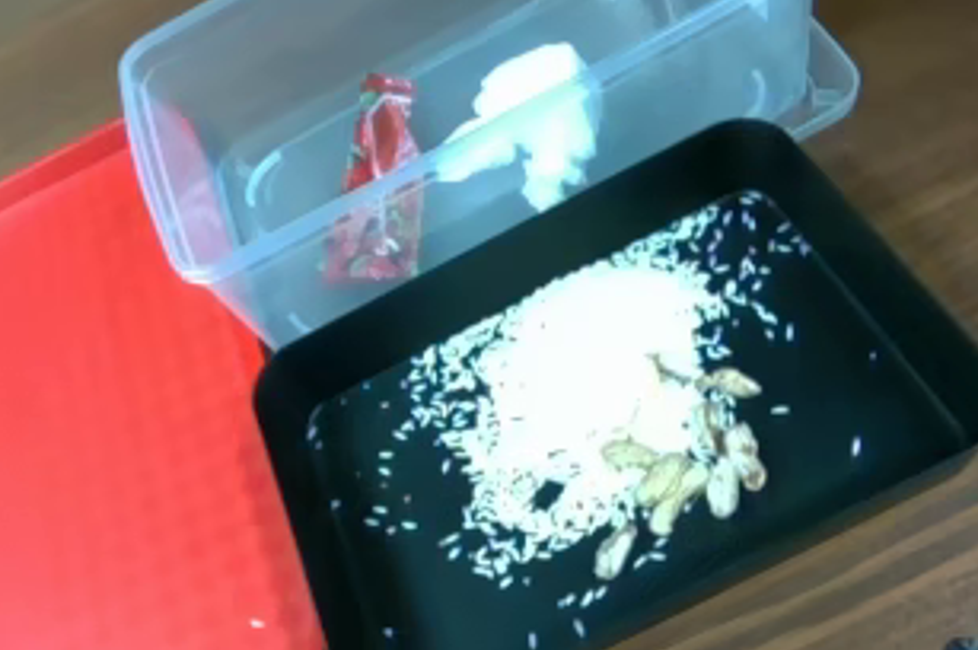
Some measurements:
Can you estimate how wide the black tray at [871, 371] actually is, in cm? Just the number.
18.3
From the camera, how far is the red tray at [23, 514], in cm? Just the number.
52.6
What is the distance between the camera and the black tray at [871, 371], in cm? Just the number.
42.2
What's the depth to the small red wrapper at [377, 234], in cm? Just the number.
45.4
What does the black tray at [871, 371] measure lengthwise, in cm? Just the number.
27.1
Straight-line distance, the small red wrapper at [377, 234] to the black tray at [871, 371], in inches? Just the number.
8.4
